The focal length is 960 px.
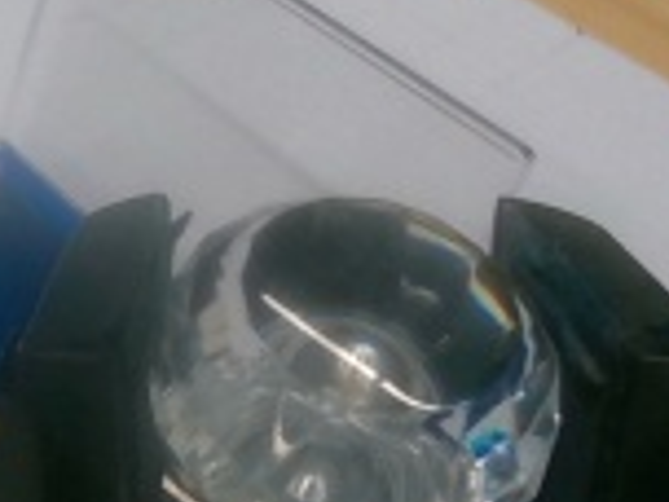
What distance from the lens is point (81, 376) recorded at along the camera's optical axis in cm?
7.3

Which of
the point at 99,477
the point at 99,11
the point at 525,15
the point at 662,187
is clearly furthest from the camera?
the point at 525,15

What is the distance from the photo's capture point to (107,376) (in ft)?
0.241

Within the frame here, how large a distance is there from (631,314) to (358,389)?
0.077 ft

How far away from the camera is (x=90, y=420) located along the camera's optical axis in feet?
0.242

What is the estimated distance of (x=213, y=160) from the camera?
24.0cm

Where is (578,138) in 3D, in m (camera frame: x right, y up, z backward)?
(0.085, 0.040, -0.346)

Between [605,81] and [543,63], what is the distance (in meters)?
0.024

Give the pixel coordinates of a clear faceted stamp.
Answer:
(354, 385)

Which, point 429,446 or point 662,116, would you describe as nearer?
point 429,446

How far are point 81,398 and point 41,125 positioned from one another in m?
0.216

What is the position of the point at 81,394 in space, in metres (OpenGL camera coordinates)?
(-0.020, -0.011, -0.073)

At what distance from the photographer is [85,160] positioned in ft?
0.878

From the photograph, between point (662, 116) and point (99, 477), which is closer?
point (99, 477)

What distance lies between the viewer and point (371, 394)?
78 millimetres

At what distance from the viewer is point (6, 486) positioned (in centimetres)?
6.3

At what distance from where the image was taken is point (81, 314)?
7.9 cm

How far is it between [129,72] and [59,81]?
2.8 centimetres
